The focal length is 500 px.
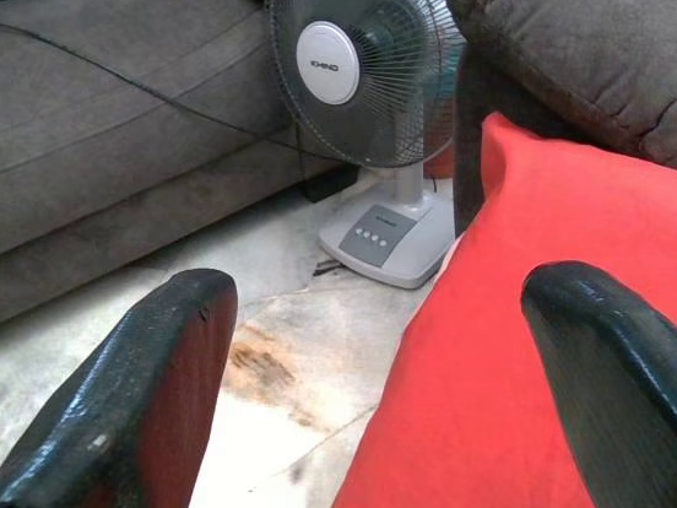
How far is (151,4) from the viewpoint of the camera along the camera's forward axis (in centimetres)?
73.2

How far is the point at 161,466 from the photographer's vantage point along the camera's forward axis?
0.065m

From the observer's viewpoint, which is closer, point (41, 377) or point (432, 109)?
point (432, 109)

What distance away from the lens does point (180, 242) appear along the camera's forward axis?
0.972 meters

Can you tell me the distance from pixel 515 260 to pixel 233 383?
1.701ft

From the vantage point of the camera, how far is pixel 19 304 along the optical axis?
76.8 cm

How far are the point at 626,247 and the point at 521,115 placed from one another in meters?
0.161

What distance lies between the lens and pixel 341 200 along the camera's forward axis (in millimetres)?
1025

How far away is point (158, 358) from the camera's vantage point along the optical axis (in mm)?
66

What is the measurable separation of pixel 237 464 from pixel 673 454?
669 millimetres

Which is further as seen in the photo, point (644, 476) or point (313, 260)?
point (313, 260)

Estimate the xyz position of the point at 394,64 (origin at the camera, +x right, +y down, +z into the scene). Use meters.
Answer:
(0.066, -0.225, 0.590)

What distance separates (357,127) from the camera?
0.653 metres

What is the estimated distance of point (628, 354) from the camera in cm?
6.9

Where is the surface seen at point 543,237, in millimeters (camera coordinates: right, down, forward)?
(142, -11, 339)

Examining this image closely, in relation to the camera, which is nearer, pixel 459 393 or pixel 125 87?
pixel 459 393

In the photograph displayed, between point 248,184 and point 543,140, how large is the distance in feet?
1.933
